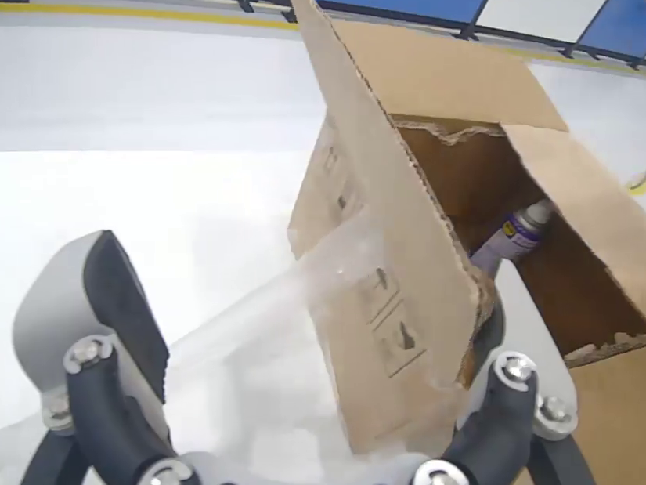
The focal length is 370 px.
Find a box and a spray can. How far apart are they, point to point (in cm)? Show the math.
Box: pixel (441, 135), depth ≈ 35.6 cm
Spray can: pixel (521, 230), depth ≈ 39.5 cm
Offset across the image ≈ 13.5 cm
Depth offset = 39.5 − 35.6 = 3.9 cm
Total distance = √(offset across the image² + depth offset²) = √(13.5² + 3.9²) = 14.1 cm
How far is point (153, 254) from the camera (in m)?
0.372
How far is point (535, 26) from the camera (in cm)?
281.8
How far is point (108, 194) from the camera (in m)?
0.401
